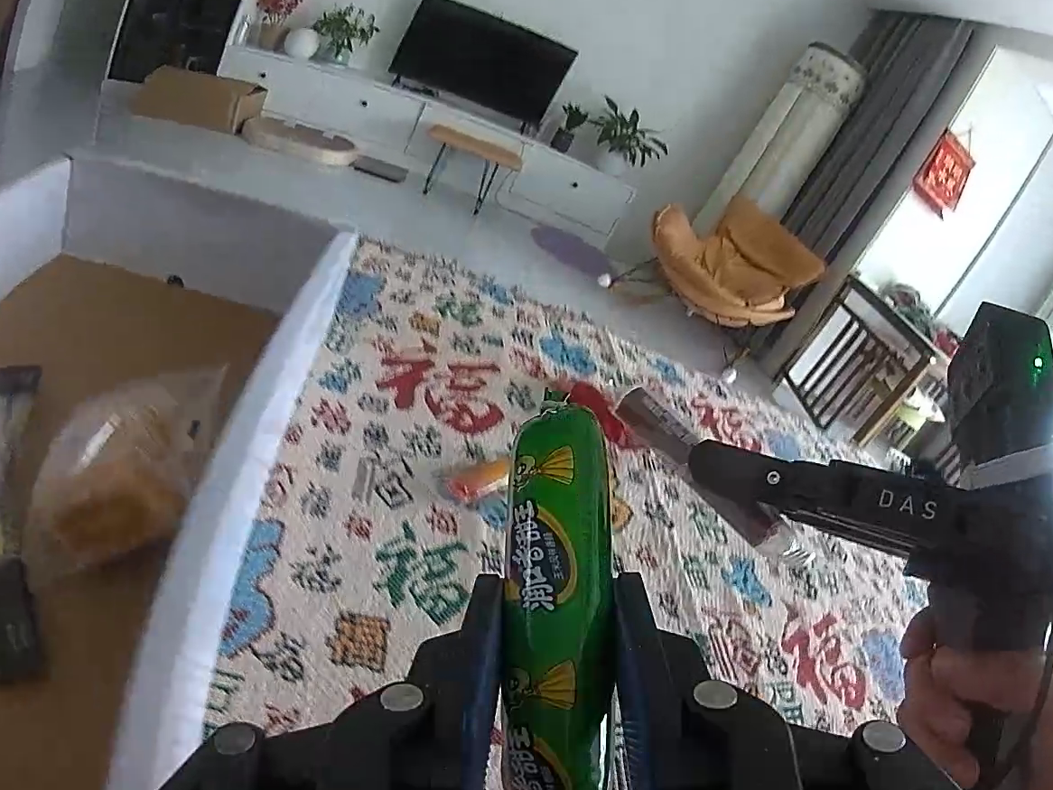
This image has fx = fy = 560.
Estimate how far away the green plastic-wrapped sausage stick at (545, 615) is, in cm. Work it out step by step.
Actual size ≈ 2.1 cm
Edges: (504, 615), (610, 615)
Size in the image = 610 − 504 = 106 px
Depth = focal length × actual size ÷ size in the image = 560 × 2.1 ÷ 106 = 11.1 cm
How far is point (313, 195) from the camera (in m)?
1.924
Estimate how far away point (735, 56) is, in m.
2.402
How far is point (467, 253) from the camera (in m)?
2.131
